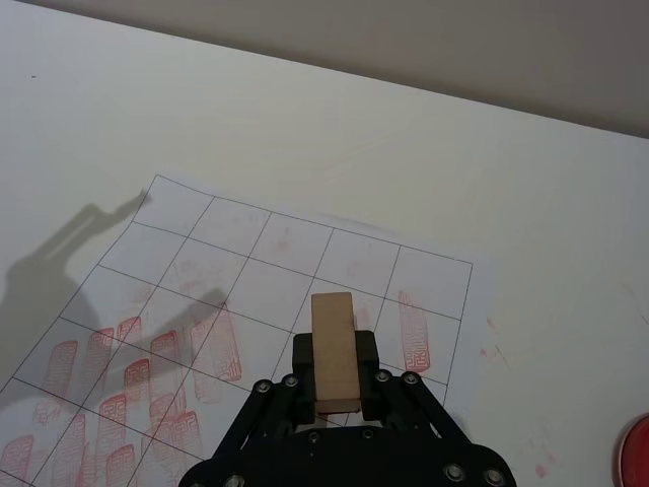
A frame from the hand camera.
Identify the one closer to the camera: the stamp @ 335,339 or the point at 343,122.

the stamp @ 335,339

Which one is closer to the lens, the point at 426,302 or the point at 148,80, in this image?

the point at 426,302

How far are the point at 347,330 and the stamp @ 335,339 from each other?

about 0.6 cm

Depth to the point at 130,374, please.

about 21.3 cm

